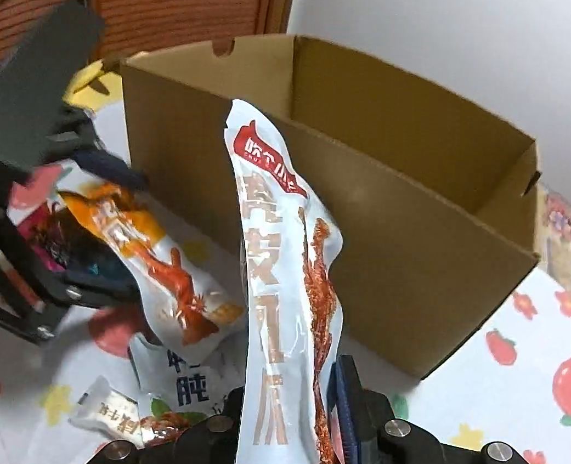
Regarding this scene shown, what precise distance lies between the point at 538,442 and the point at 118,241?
32.0cm

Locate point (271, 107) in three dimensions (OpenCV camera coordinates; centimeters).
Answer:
(-1.8, -15.4, 39.8)

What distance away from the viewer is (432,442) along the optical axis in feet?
0.208

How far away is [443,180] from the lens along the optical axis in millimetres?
343

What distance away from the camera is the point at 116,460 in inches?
2.29

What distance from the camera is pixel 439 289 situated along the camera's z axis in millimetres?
149

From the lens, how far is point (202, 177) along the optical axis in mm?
225

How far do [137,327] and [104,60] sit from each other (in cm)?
75.4

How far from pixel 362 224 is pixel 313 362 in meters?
0.091

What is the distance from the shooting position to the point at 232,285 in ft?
0.762

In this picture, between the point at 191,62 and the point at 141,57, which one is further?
the point at 191,62

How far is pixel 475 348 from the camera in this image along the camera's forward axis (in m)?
0.217

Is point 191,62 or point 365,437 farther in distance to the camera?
point 191,62

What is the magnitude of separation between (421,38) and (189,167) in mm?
1967

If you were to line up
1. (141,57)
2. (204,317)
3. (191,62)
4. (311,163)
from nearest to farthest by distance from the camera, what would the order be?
(311,163) < (204,317) < (141,57) < (191,62)

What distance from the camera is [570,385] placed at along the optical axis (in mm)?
193

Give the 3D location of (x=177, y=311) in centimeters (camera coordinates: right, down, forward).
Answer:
(-6.1, 4.3, 17.8)

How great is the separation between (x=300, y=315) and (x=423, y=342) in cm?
11.9

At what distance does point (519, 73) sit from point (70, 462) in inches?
84.05

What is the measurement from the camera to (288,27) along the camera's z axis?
6.780 ft

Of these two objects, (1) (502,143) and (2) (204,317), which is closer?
(2) (204,317)

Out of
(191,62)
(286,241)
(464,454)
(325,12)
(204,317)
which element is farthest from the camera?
(325,12)

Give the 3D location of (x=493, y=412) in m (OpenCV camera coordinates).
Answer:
(0.145, 0.122, 0.177)
